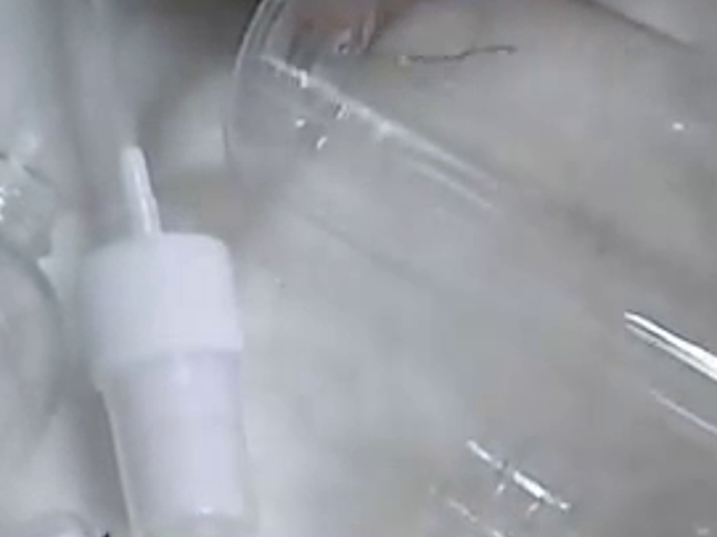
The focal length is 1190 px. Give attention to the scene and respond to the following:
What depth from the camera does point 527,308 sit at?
18.9cm

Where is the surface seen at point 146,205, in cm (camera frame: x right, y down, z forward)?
(-3.5, -1.1, 19.8)

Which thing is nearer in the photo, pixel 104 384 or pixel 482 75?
pixel 104 384

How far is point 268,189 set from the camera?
8.11 inches

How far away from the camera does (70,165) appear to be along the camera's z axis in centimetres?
21.4

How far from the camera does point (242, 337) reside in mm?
193

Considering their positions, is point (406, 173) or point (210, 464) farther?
point (406, 173)

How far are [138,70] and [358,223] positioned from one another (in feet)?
0.176

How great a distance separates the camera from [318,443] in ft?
0.599

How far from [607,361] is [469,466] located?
0.026 m

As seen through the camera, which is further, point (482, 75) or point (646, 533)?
point (482, 75)

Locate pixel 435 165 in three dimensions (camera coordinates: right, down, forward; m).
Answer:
(0.012, -0.017, 0.204)

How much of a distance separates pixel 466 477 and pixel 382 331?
27mm

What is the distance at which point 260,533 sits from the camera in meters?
0.175

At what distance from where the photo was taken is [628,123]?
0.667 ft

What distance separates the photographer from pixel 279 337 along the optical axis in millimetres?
192

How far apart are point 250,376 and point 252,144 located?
0.146 feet

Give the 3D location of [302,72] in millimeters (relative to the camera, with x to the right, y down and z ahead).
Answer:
(-10, -35, 218)

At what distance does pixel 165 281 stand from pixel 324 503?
41 mm

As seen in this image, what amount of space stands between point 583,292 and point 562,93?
1.47 inches

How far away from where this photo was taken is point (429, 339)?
18.9cm
